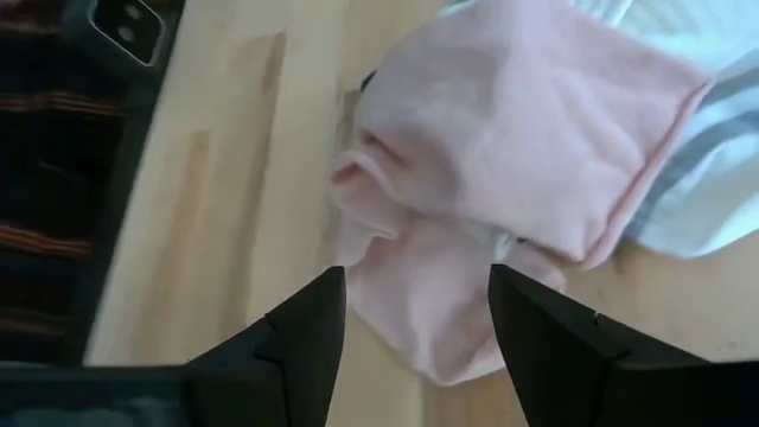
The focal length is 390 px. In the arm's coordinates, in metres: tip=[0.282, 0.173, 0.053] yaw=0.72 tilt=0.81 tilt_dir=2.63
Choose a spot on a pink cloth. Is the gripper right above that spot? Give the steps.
Pink cloth: at (498, 131)
Going straight down, the gripper lands at: (458, 309)
Offset right in the image ≈ 0.025 m
Offset up in the image ≈ 0.060 m
Image right, in the arm's axes = (cos(yaw), sin(yaw)) = (cos(0.72), sin(0.72)) = (0.752, 0.659)
Image up, in the arm's axes = (-sin(yaw), cos(yaw)) = (-0.659, 0.752)
Move = offset right * image right + offset up * image up = 0.025 * (0.752, 0.659) + 0.060 * (-0.659, 0.752) = (-0.021, 0.062) m
New position = tip + move = (0.282, 0.173) + (-0.021, 0.062) = (0.261, 0.235) m
Length of the move = sqrt((-0.021)^2 + 0.062^2) = 0.065 m
Lined up (within 0.02 m)? 0.065 >= 0.02, so no
